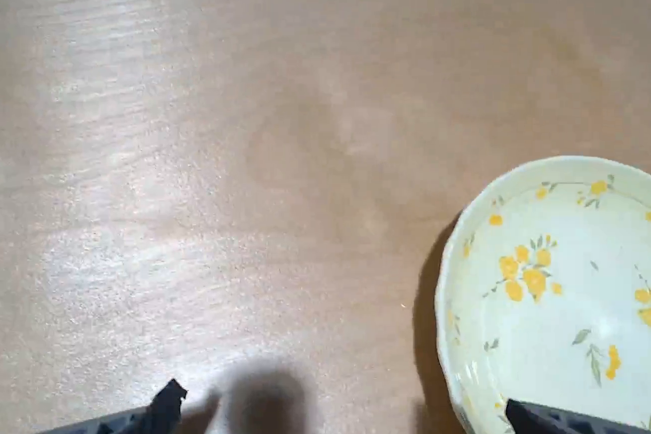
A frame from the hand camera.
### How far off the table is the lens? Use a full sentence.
The camera is 8.1 in above the table.

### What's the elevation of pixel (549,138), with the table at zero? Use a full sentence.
Measured up from the table, pixel (549,138) is at 0.0 in.

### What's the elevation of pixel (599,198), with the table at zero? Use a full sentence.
Relative to the table, the height of pixel (599,198) is 0.9 in.

